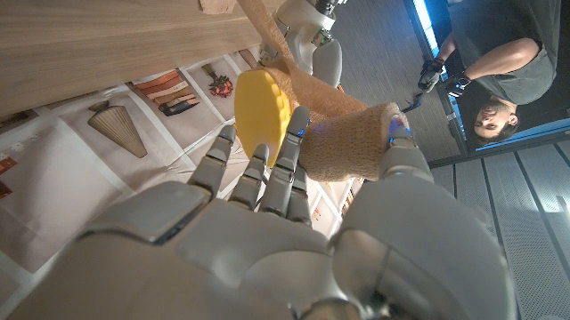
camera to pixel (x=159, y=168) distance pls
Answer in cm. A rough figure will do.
51 cm
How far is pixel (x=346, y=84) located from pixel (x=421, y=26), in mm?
706 mm
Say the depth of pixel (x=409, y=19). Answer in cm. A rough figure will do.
155 cm
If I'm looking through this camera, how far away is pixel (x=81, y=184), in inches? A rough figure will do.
16 in
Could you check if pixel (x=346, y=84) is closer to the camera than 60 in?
No
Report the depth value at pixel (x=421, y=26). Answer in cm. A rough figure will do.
154 cm
